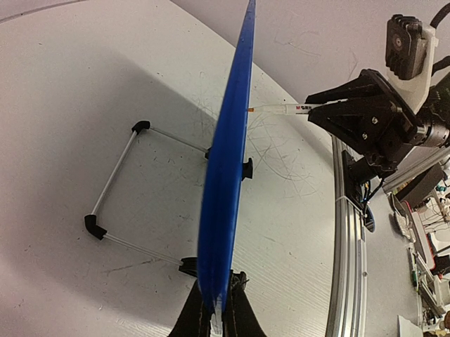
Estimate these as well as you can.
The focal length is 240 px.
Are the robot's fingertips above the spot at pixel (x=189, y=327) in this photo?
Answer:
yes
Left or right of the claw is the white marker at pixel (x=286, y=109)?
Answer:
right
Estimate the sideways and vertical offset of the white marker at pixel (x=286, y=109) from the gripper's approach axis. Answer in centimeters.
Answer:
6.1 right and 4.2 up
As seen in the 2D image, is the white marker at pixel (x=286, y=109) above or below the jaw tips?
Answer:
above
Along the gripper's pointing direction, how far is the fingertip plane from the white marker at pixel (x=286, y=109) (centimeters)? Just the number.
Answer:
15.1
